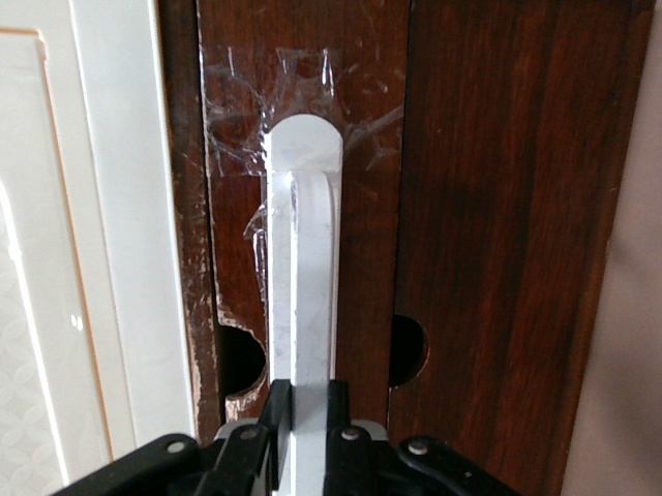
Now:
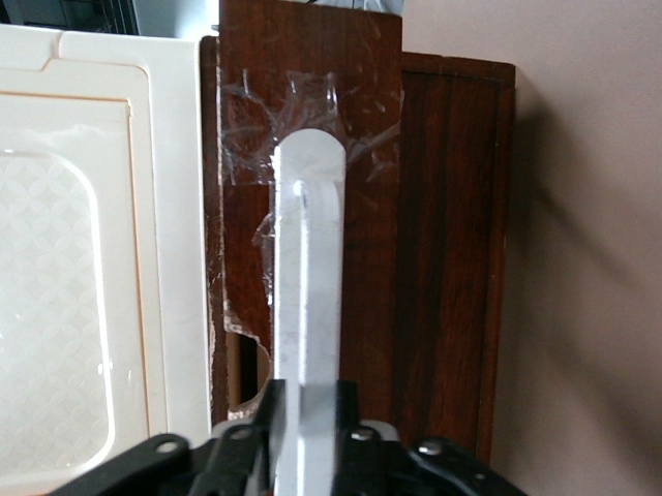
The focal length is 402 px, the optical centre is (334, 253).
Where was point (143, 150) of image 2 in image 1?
[73, 116]
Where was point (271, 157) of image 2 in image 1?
[261, 146]
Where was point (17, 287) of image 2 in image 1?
out of view
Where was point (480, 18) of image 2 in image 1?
out of view
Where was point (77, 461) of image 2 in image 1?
out of view
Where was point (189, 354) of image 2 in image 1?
[167, 403]
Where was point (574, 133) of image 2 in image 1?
out of view
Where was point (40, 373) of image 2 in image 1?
out of view
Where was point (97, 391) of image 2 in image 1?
[44, 449]
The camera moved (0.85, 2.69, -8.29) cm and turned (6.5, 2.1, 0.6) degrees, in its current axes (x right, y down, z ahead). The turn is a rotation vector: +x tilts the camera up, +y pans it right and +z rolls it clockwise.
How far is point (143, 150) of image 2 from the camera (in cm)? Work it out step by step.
Match in image 1: (73, 116)
Lens distortion: small
Corrected for the turn = (73, 116) rotated by (-6.5, -2.1, -0.6) degrees = (59, 165)
Shift in x = 59 - 143 = -84 px
Pixels from centre = 59 - 334 = -275 px
Depth = (focal length * move right - pixels from centre * move ahead) / shift = (402 * 0.85 - (-275) * (-8.29)) / (-84) = (341.7 - 2279.75) / (-84) = -1938.05 / (-84) = 23.1 cm
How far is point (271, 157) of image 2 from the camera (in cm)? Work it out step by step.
Match in image 1: (261, 146)
Lens distortion: small
Corrected for the turn = (261, 146) rotated by (-6.5, -2.1, -0.6) degrees = (247, 194)
Shift in y = 194 - 157 = 37 px
Pixels from centre = 194 - 253 = -59 px
Depth = (focal length * move down - pixels from centre * move ahead) / shift = (402 * 2.69 - (-59) * (-8.29)) / 37 = (1081.38 - 489.11) / 37 = 592.27 / 37 = 16.0 cm
